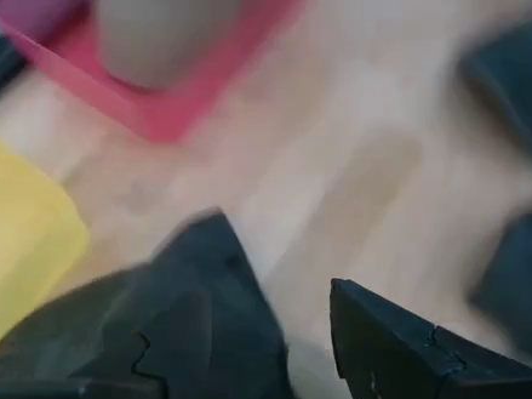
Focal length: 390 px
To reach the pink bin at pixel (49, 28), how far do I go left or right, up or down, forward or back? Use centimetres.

18.4 centimeters to the left, 10.2 centimeters up and 31.2 centimeters forward

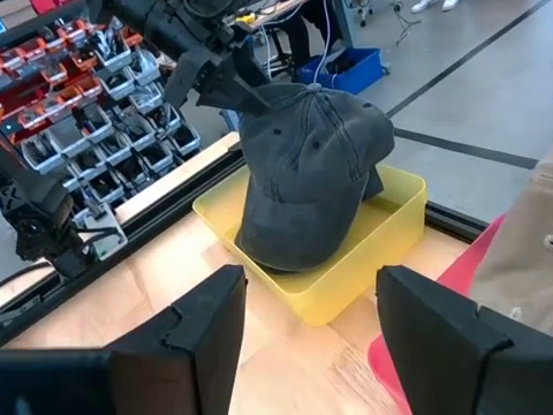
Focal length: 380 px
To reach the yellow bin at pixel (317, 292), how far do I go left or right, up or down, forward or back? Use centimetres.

2.6 centimeters to the right, 13.4 centimeters down and 19.5 centimeters forward

